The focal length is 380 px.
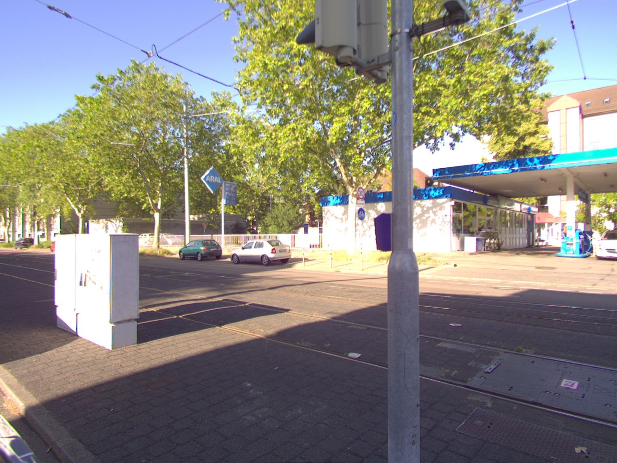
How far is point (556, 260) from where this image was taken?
18.9 meters

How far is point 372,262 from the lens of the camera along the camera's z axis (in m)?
20.1

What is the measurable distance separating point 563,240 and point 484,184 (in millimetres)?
23720

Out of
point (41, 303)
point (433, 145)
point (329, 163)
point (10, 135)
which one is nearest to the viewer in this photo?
point (41, 303)

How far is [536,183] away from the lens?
2548 cm

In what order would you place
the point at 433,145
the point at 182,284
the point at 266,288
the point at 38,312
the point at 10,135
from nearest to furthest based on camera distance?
the point at 38,312, the point at 266,288, the point at 182,284, the point at 433,145, the point at 10,135

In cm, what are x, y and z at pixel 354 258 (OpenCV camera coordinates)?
(249, 142, 2113)

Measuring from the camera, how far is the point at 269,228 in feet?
118

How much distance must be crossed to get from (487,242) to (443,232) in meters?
3.82

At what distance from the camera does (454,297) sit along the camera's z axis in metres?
8.51

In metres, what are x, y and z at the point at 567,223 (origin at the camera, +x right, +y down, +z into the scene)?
(31.60, -0.96, 47.72)

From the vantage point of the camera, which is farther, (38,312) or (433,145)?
(433,145)

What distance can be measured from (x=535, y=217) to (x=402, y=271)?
3241 cm

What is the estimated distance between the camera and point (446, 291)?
9.48 metres

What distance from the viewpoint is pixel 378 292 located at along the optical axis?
367 inches

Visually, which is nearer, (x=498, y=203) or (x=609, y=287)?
(x=609, y=287)

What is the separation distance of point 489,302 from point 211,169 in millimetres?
26183

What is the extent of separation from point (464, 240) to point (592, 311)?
1834 cm

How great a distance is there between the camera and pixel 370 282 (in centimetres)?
1215

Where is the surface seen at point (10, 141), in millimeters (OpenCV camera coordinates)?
(-38209, -11222, 48538)

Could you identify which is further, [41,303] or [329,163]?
[329,163]

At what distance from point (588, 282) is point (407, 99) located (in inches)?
545

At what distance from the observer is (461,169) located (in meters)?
22.3
